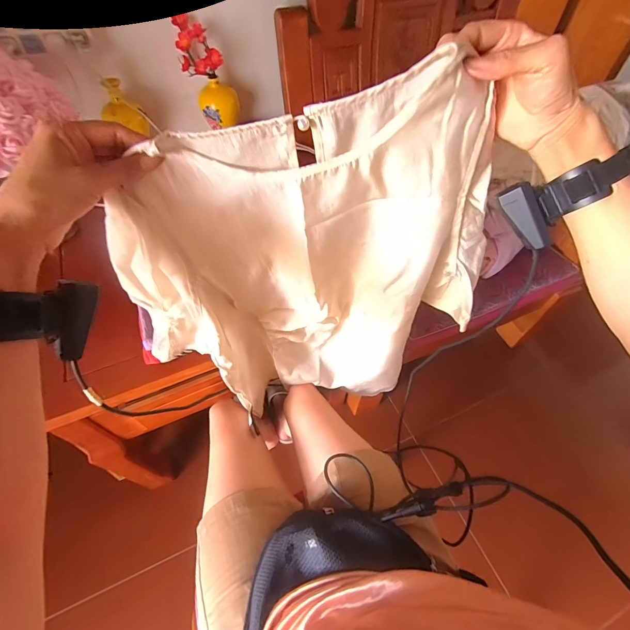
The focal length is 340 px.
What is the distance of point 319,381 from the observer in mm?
689

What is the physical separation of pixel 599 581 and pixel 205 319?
131.4cm

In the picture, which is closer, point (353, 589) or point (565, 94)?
point (565, 94)

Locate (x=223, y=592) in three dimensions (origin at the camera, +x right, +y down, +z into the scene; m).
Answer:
(-0.124, 0.375, 0.465)

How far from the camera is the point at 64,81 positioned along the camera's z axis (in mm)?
751

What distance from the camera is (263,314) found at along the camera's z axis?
1.790 feet

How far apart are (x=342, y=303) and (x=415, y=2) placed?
84.0cm

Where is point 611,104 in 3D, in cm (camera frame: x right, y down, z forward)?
(70.8, -50.3, 82.1)

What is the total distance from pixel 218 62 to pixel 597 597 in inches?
67.27

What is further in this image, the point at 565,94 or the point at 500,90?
the point at 500,90

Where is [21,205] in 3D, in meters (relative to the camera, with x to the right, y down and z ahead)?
(-0.216, -0.080, 0.253)

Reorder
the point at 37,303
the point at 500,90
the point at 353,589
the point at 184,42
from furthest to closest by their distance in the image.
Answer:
the point at 184,42, the point at 353,589, the point at 500,90, the point at 37,303

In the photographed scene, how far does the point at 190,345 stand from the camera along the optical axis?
0.574 m

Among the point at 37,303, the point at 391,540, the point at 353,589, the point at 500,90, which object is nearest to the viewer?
the point at 37,303

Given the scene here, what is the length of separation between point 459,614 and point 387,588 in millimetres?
96

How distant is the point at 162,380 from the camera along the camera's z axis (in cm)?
67.3

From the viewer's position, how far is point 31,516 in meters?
0.250

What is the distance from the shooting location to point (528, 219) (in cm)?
34.9

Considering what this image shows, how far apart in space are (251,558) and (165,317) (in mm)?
365

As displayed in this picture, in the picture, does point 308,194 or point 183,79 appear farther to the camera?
point 183,79

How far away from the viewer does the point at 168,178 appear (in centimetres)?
32.9

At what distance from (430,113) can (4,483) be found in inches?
17.01

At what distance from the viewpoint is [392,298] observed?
0.491m
